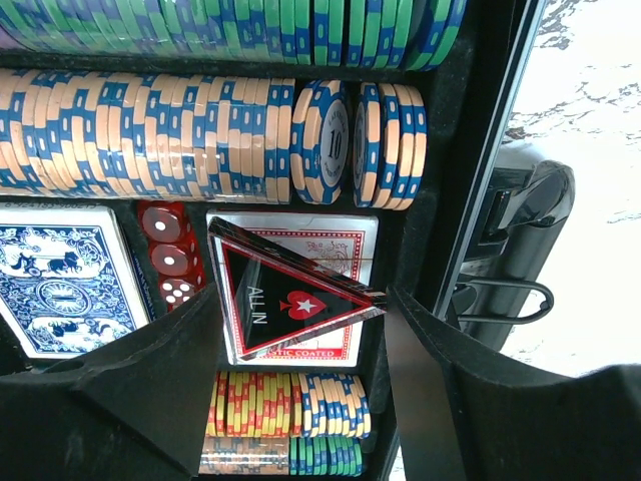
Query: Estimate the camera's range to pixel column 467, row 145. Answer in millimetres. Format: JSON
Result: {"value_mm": 111}
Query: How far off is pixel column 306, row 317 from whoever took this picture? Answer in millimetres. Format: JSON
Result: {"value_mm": 146}
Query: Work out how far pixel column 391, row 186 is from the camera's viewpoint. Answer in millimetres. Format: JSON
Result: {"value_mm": 117}
